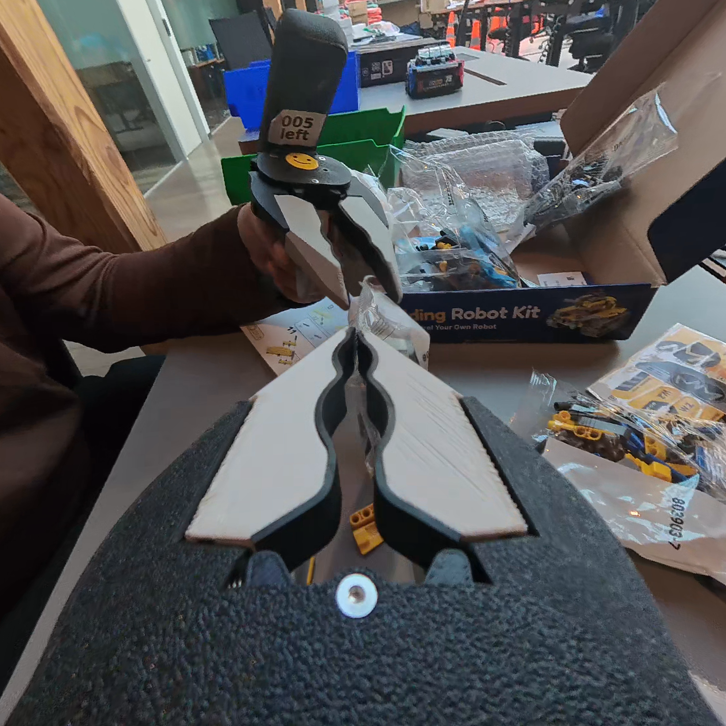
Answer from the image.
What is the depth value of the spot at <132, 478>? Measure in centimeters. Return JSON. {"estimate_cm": 28.4}
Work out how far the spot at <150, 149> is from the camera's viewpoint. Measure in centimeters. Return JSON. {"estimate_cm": 373.7}
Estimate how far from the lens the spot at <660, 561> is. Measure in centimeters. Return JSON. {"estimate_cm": 18.5}
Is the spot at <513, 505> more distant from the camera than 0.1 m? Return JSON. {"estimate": false}
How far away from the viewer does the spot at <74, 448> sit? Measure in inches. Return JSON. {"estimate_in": 15.4}
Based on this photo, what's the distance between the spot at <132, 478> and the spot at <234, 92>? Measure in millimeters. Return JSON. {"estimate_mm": 838}
